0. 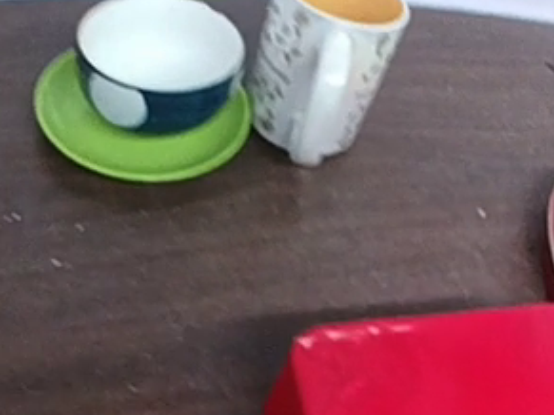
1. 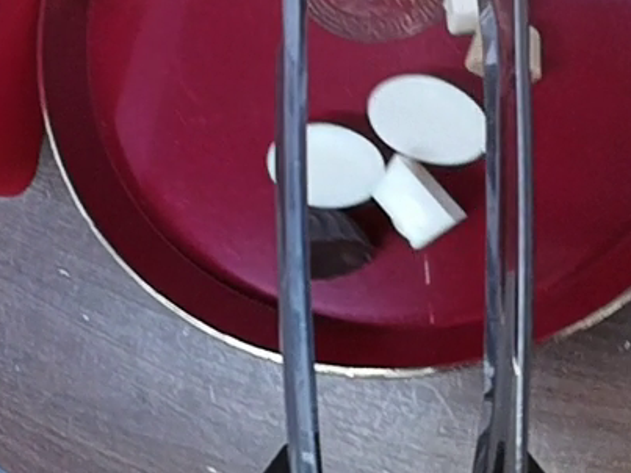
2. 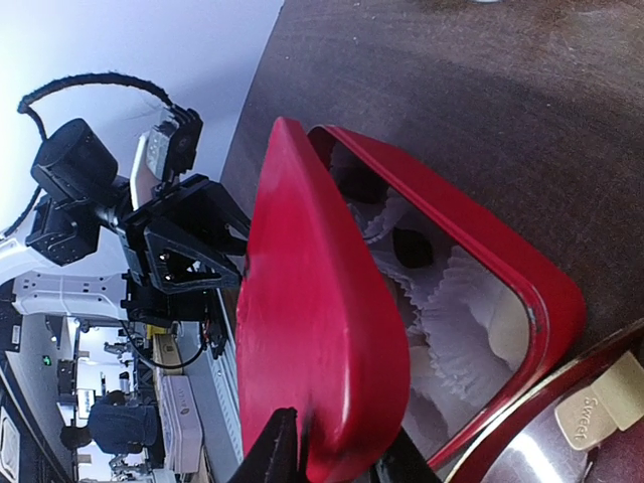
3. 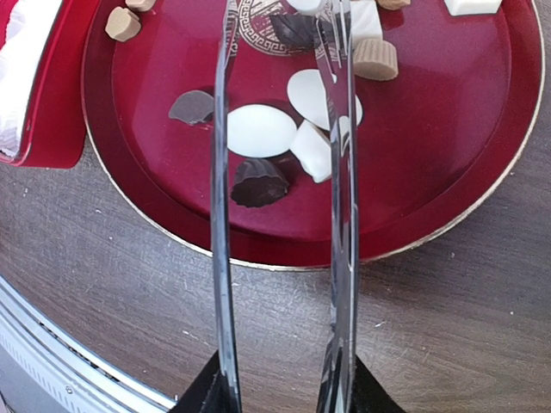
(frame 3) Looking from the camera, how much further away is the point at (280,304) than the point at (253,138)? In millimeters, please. 22
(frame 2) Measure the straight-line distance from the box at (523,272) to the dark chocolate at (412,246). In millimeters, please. 92
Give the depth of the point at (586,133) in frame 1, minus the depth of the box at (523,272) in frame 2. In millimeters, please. 63
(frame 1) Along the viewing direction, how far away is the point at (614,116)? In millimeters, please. 162
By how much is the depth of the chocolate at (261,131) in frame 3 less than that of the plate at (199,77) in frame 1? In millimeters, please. 65
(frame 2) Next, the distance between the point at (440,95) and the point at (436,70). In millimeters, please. 20
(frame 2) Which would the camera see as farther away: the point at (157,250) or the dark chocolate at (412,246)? point at (157,250)
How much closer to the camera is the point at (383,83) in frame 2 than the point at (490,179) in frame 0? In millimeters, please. 262
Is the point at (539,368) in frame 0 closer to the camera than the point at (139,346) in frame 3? No
